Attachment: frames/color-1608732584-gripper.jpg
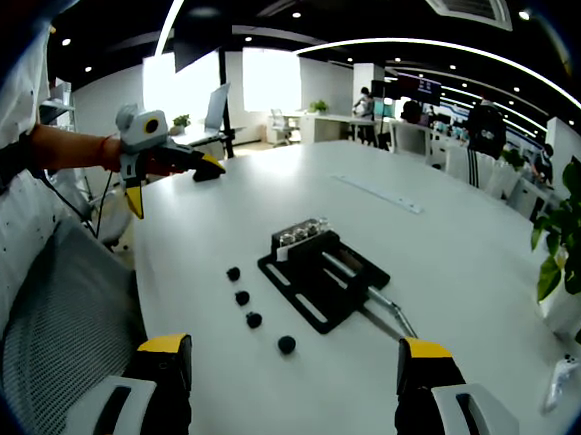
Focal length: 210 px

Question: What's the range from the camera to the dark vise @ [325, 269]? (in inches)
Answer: 11.2 inches

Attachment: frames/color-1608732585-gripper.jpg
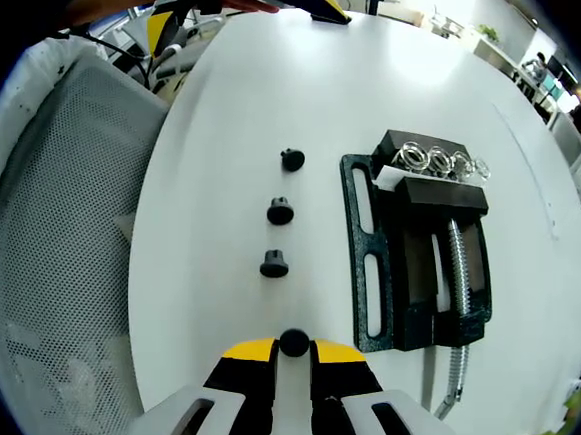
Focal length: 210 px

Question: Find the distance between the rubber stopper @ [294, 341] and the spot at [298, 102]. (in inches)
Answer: 8.6 inches

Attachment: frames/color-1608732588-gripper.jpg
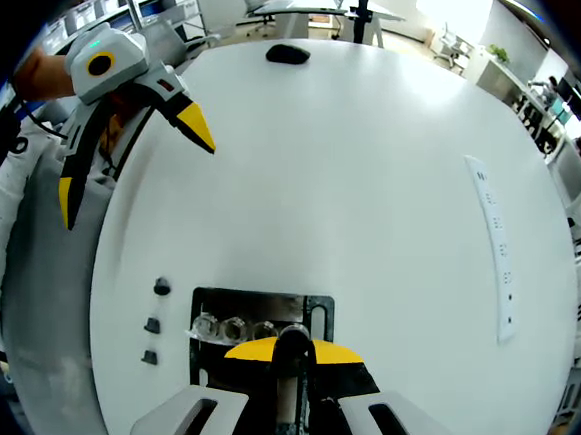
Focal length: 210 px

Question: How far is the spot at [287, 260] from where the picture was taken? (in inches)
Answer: 7.9 inches

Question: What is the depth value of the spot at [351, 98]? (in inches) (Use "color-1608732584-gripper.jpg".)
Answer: 230.2 inches

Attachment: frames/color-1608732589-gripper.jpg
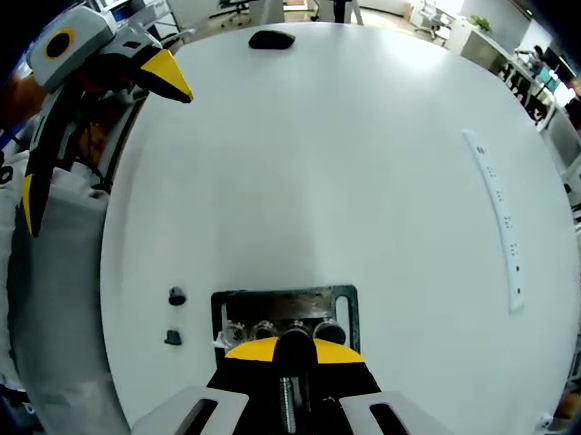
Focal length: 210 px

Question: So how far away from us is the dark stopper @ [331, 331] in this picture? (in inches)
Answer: 4.5 inches

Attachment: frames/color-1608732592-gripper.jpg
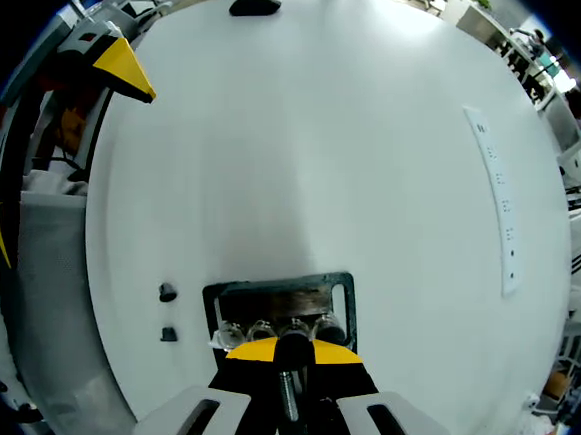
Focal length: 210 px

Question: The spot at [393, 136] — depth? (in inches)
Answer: 8.0 inches

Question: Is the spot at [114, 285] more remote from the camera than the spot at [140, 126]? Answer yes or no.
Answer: no

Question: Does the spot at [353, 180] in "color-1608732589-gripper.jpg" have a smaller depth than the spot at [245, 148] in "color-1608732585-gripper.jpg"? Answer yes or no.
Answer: no

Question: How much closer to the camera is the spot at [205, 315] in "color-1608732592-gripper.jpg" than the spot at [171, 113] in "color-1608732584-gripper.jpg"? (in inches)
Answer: 126.0 inches

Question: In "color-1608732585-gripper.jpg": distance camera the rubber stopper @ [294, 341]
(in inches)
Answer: 4.5 inches

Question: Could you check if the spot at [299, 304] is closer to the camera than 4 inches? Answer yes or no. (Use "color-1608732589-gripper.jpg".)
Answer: no

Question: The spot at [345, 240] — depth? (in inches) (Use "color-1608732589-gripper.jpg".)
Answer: 7.8 inches

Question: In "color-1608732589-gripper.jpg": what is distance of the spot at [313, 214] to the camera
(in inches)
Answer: 8.2 inches

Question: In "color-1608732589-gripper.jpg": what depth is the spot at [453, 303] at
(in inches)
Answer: 6.7 inches

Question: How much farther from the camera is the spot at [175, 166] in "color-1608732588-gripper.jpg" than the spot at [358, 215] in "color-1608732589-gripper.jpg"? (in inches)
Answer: 2.0 inches

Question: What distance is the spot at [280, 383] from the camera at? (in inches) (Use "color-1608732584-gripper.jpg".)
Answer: 6.3 inches

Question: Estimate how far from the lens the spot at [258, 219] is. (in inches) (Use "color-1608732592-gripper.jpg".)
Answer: 7.4 inches

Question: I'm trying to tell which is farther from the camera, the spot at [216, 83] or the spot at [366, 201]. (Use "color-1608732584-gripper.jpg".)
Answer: the spot at [216, 83]

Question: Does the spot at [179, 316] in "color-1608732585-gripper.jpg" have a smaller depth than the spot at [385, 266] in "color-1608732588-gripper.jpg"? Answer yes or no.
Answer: yes

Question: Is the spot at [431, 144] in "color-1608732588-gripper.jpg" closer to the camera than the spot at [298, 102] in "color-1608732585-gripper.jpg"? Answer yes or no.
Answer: no

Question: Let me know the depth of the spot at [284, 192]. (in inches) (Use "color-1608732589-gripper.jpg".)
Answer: 8.6 inches

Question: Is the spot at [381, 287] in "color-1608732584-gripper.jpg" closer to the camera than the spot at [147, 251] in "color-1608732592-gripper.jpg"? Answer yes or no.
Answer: no

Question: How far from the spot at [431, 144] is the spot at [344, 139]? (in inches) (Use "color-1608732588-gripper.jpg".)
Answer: 5.9 inches

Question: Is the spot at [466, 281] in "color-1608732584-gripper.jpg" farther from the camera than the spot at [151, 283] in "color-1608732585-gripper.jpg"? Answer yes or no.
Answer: yes

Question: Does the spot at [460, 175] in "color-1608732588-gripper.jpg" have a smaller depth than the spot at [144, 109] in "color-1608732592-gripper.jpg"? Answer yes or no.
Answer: no

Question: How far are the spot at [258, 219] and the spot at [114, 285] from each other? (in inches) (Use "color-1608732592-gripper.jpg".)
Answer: 7.6 inches

